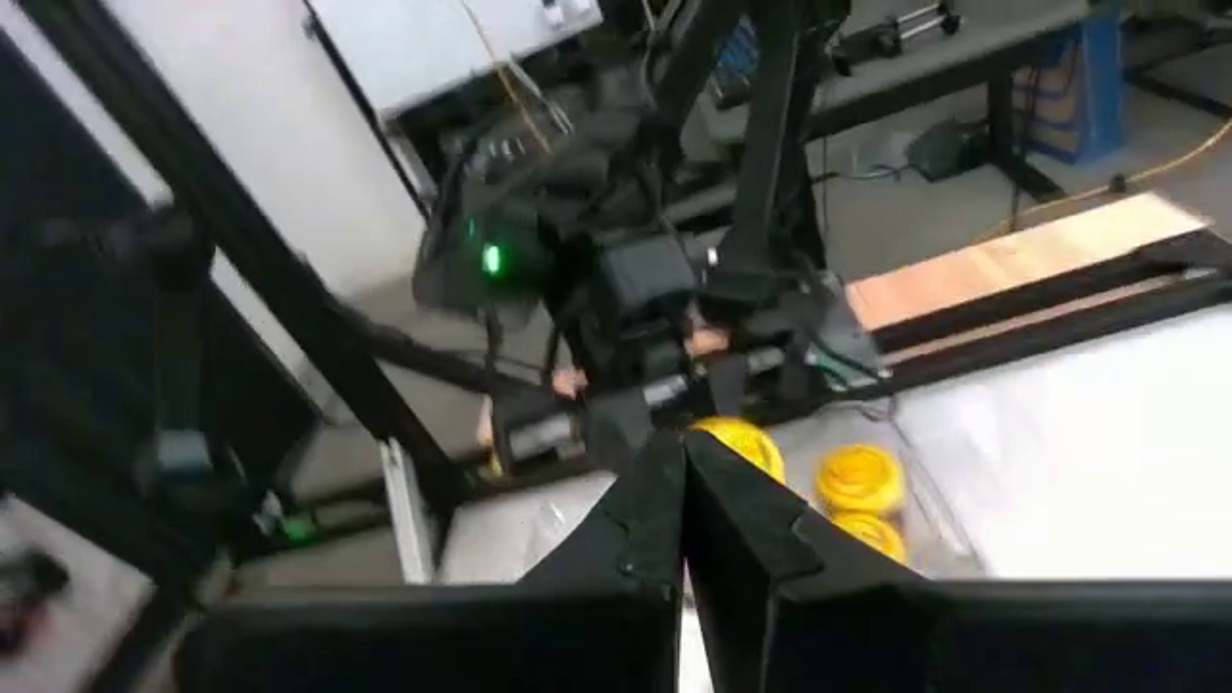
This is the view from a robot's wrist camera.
Guess how far the yellow lid near (861,484) is from the lens. Measure in m. A rough figure will do.
Answer:
0.37 meters
Set the gripper width for the yellow lid near (861,484): how wide is it? Measure in m. A rough figure will do.
Answer:
0.05 meters
the depth at the yellow-lidded jar near (871,522)? Measure in m. A rough figure will do.
Answer:
0.36 meters
